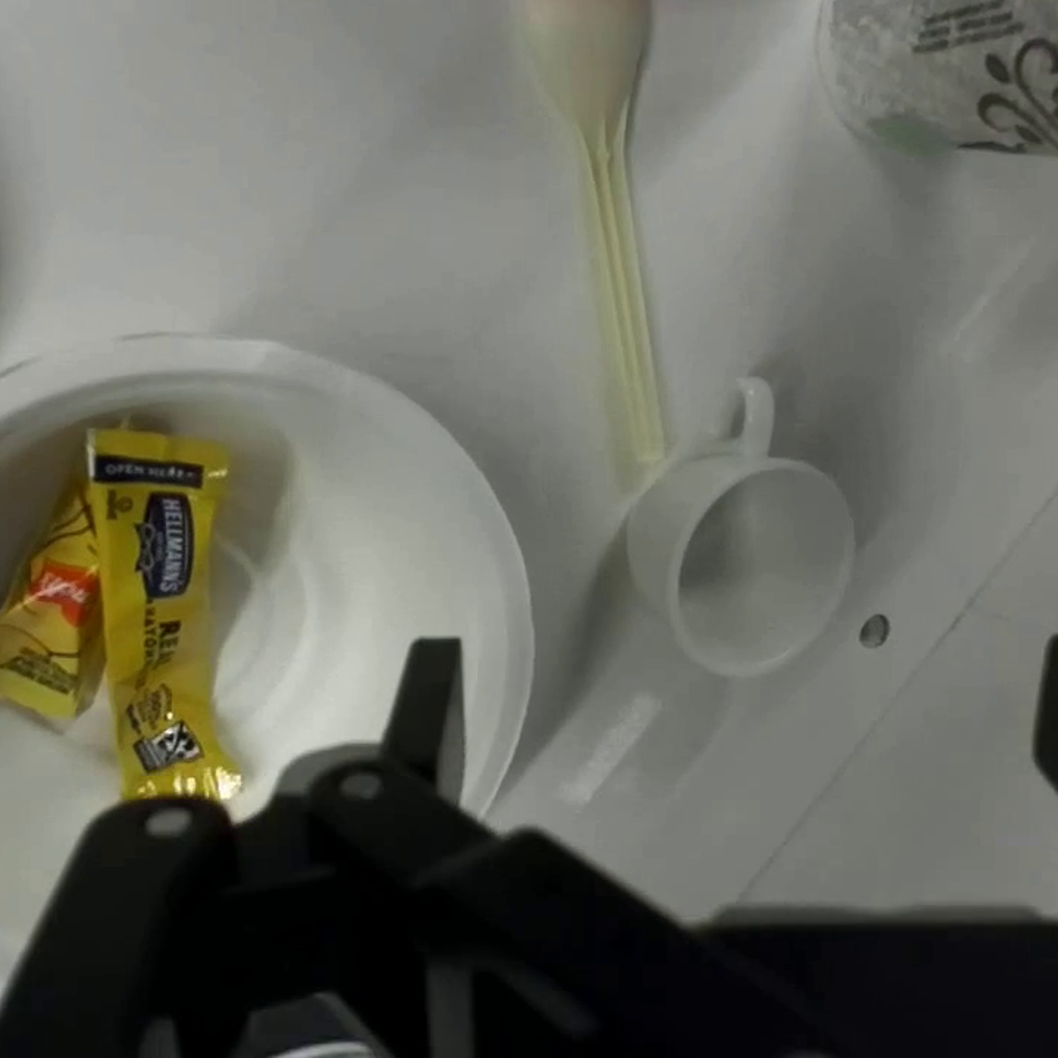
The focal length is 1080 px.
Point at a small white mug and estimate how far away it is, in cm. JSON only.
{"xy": [747, 565], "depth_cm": 32.2}
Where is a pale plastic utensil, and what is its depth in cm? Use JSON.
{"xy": [623, 279], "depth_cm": 30.0}
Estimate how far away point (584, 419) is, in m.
0.308
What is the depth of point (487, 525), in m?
0.249
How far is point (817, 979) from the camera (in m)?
0.085
